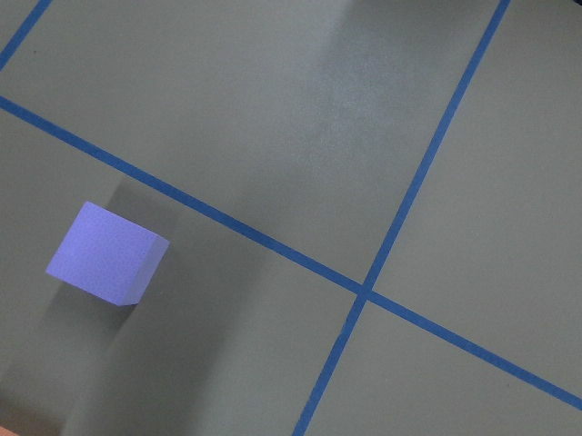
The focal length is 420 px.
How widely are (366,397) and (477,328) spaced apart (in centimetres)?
12.8

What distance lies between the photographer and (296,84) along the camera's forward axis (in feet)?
1.381

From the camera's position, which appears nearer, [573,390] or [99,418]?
[99,418]

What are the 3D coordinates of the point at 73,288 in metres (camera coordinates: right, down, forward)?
(-0.191, 0.063, 0.367)

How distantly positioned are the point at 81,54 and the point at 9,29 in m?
0.070

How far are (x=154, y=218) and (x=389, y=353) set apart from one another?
0.826 feet

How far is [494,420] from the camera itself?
0.394m

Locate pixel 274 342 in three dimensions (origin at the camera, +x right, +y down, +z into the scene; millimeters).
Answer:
(-15, 115, 381)

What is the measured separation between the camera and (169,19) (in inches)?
16.33

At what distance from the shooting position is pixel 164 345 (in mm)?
369

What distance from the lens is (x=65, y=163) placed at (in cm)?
38.2

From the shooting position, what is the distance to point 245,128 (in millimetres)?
408

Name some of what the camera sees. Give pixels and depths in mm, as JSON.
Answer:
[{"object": "purple block", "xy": [107, 253], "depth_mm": 318}]

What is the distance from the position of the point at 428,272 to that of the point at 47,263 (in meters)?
0.350

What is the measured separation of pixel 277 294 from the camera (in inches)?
15.27

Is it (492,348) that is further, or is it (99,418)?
(492,348)

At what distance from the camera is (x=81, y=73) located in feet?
1.300

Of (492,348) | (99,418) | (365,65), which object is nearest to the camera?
(99,418)
